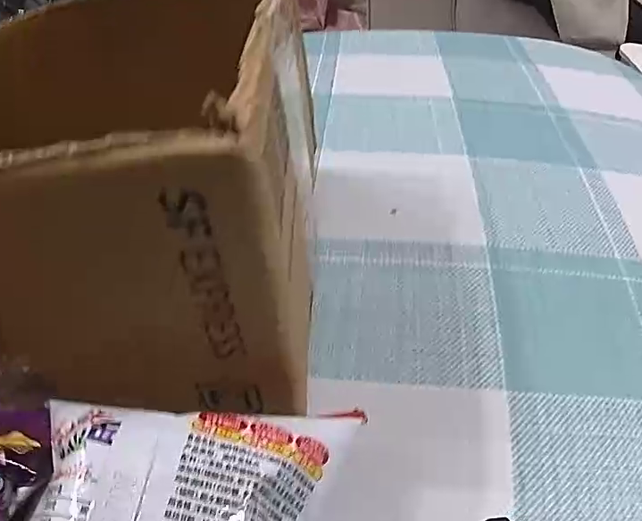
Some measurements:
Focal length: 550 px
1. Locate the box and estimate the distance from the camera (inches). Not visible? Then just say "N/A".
82,253, 4.7 inches
